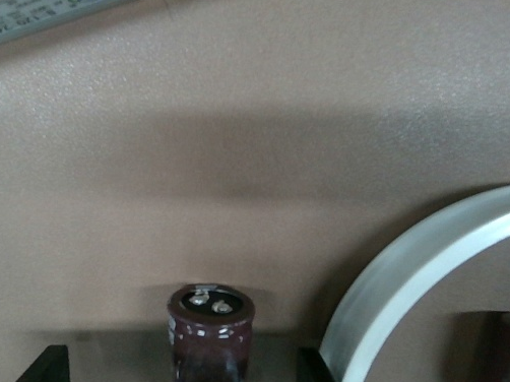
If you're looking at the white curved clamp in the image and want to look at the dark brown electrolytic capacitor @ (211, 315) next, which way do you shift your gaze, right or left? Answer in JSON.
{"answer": "left"}

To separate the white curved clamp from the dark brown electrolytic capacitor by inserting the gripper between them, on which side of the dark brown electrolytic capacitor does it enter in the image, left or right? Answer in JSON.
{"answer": "right"}

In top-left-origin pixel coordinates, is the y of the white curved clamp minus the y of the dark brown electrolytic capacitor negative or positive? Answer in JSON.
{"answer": "negative"}

